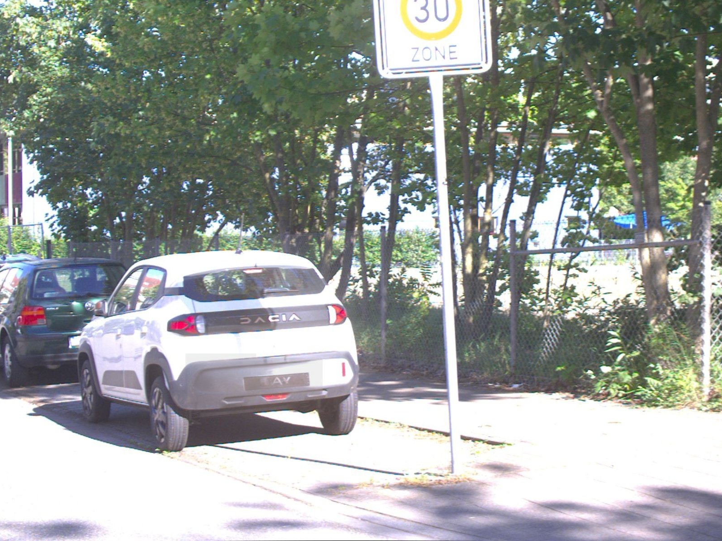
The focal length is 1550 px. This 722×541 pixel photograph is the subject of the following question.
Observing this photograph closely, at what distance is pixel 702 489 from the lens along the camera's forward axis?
8828 millimetres

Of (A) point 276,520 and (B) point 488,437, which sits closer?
(A) point 276,520

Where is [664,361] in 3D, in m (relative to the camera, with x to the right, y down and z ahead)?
(2.55, 0.76, 13.03)

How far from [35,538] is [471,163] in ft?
39.5

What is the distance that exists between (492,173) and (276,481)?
9.67m

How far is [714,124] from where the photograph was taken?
1464 centimetres

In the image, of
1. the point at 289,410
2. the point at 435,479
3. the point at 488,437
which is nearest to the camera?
the point at 435,479

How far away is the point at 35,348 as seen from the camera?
1746cm

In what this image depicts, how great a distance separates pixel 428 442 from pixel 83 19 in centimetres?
2130

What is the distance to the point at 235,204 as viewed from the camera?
28.7 metres

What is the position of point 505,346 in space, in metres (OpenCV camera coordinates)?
(1.64, 0.86, 17.60)

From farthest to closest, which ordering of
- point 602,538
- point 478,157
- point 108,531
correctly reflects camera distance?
1. point 478,157
2. point 108,531
3. point 602,538

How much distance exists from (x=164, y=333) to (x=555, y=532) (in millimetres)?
4614

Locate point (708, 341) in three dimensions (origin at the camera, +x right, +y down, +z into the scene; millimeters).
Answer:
(2852, 577, 12748)

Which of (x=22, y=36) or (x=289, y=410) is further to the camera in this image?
(x=22, y=36)

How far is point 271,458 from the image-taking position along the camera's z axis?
36.5 feet

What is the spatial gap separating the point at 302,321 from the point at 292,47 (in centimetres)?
561

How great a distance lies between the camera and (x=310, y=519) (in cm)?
853

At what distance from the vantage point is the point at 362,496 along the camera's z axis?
923cm

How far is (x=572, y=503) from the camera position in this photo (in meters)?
8.60

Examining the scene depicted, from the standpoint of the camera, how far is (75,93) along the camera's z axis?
2782 cm

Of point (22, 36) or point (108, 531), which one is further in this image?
point (22, 36)

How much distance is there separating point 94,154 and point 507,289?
1196 centimetres
